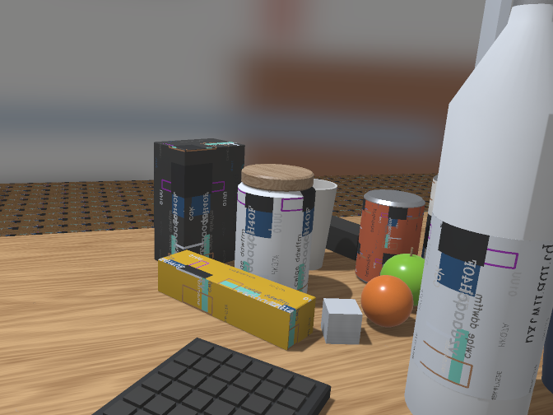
### In the actual world, the cube located at (341, 321) is how far from the jar located at (276, 223)?
About 117 millimeters apart.

### Looking at this photo, what's the depth of the cube located at (341, 321)?
It's 459 millimeters away.

### Where along the depth axis is the ball located at (387, 300), counting from the camera?
Around 479 millimeters.

### how far the box located at (197, 197) from the ball located at (387, 300)
They're about 253 millimeters apart.

### Now find how far the surface at (429, 373) is from the surface at (480, 401).
Estimated: 36 millimeters.

